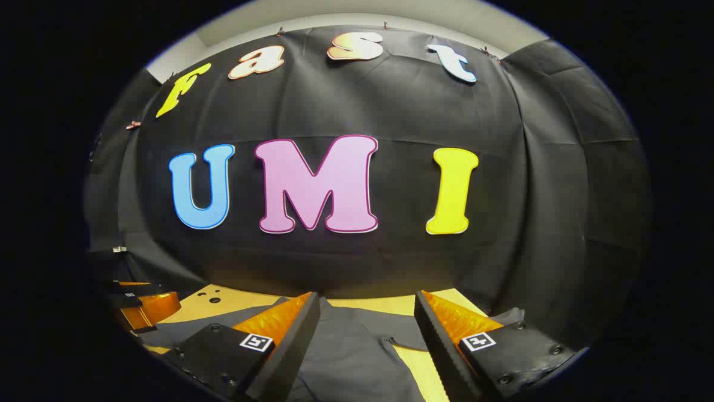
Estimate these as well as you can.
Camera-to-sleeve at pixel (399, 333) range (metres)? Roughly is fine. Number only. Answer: 0.40
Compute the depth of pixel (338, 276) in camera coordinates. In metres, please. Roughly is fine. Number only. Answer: 0.58
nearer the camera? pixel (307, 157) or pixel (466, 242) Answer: pixel (307, 157)
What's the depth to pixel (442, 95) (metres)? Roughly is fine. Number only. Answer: 0.52
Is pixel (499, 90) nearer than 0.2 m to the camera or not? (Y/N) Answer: N.
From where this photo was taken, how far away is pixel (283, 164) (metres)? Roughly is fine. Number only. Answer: 0.50
